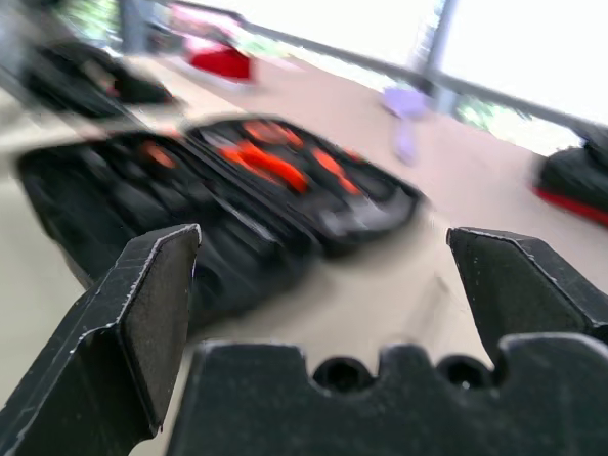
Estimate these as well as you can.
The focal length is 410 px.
The distance from the camera to the point at <327, 220> is 32.4 cm.
The z-distance from the camera to the point at <315, 330> is 25.0 cm.
The camera sees the point at <230, 215> at a depth of 31.5 cm.
The point at <393, 10> is at a depth of 88.5 cm.
The camera is separated from the point at <285, 263> by 27.3 cm.
In camera coordinates, the point at <429, 335> has a depth of 26.1 cm.
From the lens, the point at <28, 343> is about 21.2 cm away.
